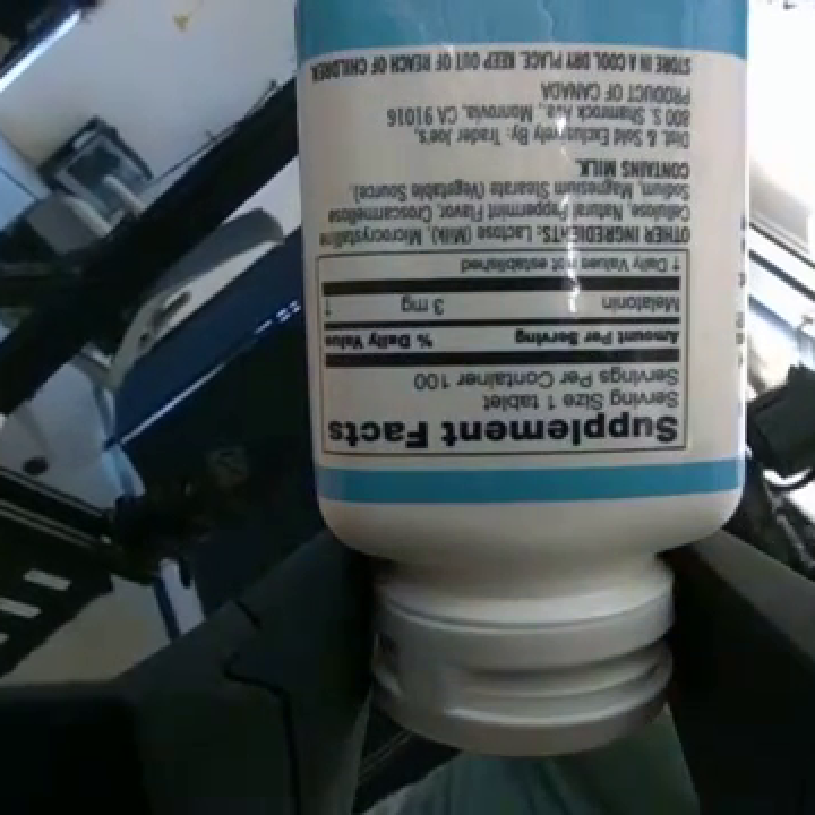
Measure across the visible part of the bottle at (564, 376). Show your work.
True size ≈ 4.7 cm
Edges: (309, 379), (742, 375)
Apparent size = √((742 - 309)² + (379 - 375)²) = 433 px
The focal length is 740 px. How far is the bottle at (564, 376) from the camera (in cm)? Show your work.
Distance from the camera = focal length × true size / apparent size = 740 × 4.7 / 433 = 8.0 cm
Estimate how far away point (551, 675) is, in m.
0.079
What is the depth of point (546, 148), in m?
0.072
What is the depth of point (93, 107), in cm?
372.9
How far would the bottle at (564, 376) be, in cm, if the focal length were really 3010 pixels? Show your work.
Distance from the camera = focal length × true size / apparent size = 3010 × 4.7 / 433 = 32.7 cm
